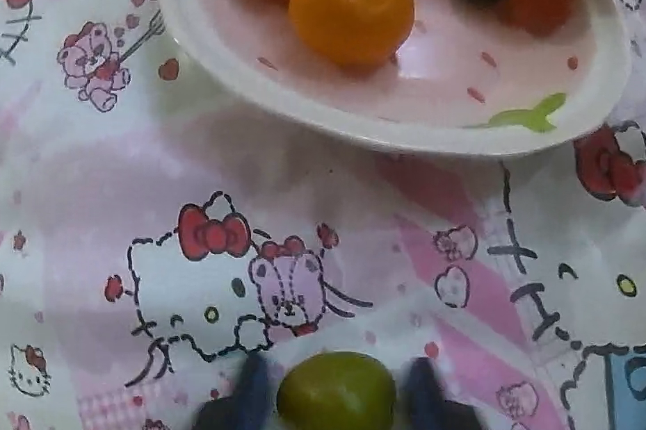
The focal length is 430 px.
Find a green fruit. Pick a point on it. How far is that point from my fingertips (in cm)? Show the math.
Where the fingertips would meet: pixel (335, 370), depth ≈ 13.1 cm
Green fruit: pixel (336, 401), depth ≈ 10.5 cm
Ahead = object depth - fingertip depth = 10.5 - 13.1 = -2.6 cm
Right of the fingertips ≈ 0.0 cm
Down from the fingertips ≈ 0.1 cm
Distance = sqrt(ahead^2 + right^2 + down^2) = sqrt((-2.6)^2 + 0.0^2 + 0.1^2) = 2.6 cm
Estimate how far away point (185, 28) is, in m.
0.120
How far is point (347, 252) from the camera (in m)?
0.136
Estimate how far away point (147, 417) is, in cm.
11.3
